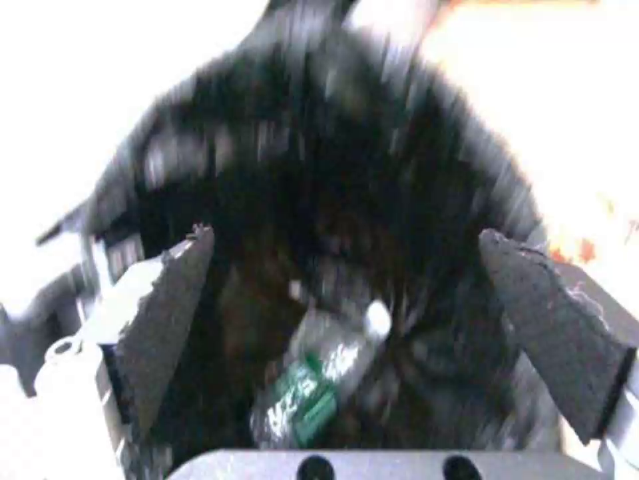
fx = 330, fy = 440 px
Query: Please identify which of the spot at (145,381) and the spot at (638,157) is nearest the camera.
Result: the spot at (145,381)
Query: What's the range from the camera to the spot at (613,171)? I need it in centimeters.
Result: Maybe 56.2cm.
Query: Is the camera more than 40cm away from the spot at (528,138)? Return a boolean.
Result: True
Query: Please give distance of the spot at (145,381) from the spot at (629,265). I need it in centimeters.
Result: I get 63.9cm.
Query: Along the viewing direction, how far away is the spot at (623,185)? I need it in centimeters.
Result: 54.3cm or so.
